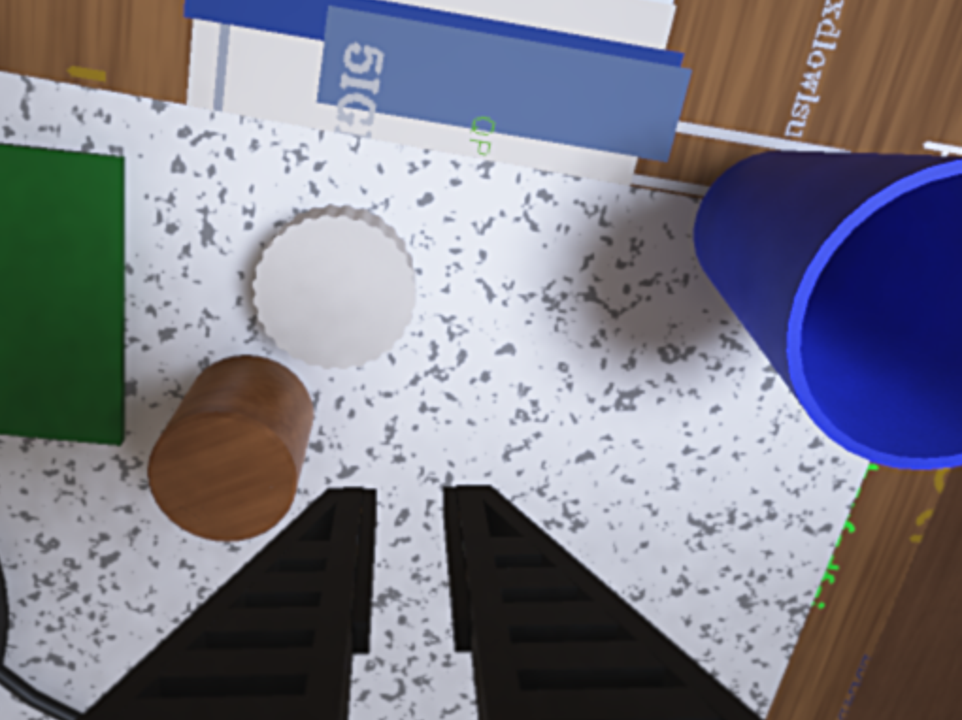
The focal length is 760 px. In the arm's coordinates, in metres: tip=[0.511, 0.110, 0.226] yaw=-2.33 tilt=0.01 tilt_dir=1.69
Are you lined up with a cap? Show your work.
Cap: pixel (336, 287)
Going straight down, the gripper lands at: (408, 234)
Gap right in the image ≈ -0.024 m
Gap up in the image ≈ -0.013 m
Image right, in the arm's axes = (cos(yaw), sin(yaw)) = (cos(-2.33), sin(-2.33)) = (-0.688, -0.725)
Image up, in the arm's axes = (-sin(yaw), cos(yaw)) = (0.725, -0.688)
Move = gap right × image right + gap up × image up = -0.024 × (-0.688, -0.725) + (-0.013) × (0.725, -0.688) = (0.007, 0.026) m
Target = tip + move = (0.511, 0.110) + (0.007, 0.026) = (0.518, 0.136) m
Distance to move = √(0.007² + 0.026²) = 0.027 m
Lined up (within 0.02 m)? 0.027 ≥ 0.02, so no
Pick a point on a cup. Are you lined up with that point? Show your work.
Cup: pixel (881, 296)
Going straight down, the gripper lands at: (408, 234)
Gap right in the image ≈ 0.147 m
Gap up in the image ≈ -0.014 m
Image right, in the arm's axes = (cos(yaw), sin(yaw)) = (cos(-2.33), sin(-2.33)) = (-0.688, -0.725)
Image up, in the arm's axes = (-sin(yaw), cos(yaw)) = (0.725, -0.688)
Move = gap right × image right + gap up × image up = 0.147 × (-0.688, -0.725) + (-0.014) × (0.725, -0.688) = (-0.111, -0.097) m
Target = tip + move = (0.511, 0.110) + (-0.111, -0.097) = (0.400, 0.013) m
Distance to move = √((-0.111)² + (-0.097)²) = 0.147 m
Lined up (within 0.02 m)? 0.147 ≥ 0.02, so no
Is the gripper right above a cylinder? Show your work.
Cylinder: pixel (232, 449)
Going straight down, the gripper lands at: (408, 234)
Gap right in the image ≈ -0.055 m
Gap up in the image ≈ -0.056 m
Image right, in the arm's axes = (cos(yaw), sin(yaw)) = (cos(-2.33), sin(-2.33)) = (-0.688, -0.725)
Image up, in the arm's axes = (-sin(yaw), cos(yaw)) = (0.725, -0.688)
Move = gap right × image right + gap up × image up = -0.055 × (-0.688, -0.725) + (-0.056) × (0.725, -0.688) = (-0.003, 0.078) m
Target = tip + move = (0.511, 0.110) + (-0.003, 0.078) = (0.508, 0.188) m
Distance to move = √((-0.003)² + 0.078²) = 0.078 m
Lined up (within 0.02 m)? 0.078 ≥ 0.02, so no
